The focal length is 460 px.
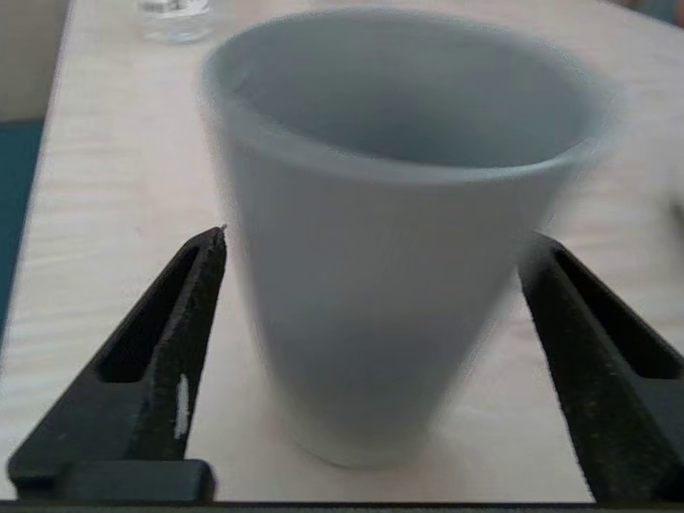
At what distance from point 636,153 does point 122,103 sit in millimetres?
365

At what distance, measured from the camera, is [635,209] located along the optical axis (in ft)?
0.87

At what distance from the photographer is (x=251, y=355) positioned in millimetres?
172

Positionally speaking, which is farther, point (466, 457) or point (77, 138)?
point (77, 138)

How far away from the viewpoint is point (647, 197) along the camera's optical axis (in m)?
0.28

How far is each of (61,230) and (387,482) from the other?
192 mm

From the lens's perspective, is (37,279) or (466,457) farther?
(37,279)

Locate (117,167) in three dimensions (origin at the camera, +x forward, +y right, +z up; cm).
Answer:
(26.8, -13.3, 5.2)

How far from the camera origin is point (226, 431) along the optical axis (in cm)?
14.8

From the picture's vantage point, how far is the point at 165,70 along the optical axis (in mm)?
387

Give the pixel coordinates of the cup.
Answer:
[391,235]

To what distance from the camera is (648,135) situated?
0.34 metres

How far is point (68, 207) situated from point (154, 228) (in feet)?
0.17

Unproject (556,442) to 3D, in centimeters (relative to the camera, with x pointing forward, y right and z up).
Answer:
(15.5, 7.2, -6.3)

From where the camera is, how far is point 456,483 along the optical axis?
0.14 meters

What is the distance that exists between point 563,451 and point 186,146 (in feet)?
0.85

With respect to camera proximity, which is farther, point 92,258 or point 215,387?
point 92,258

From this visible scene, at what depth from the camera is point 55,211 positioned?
234mm
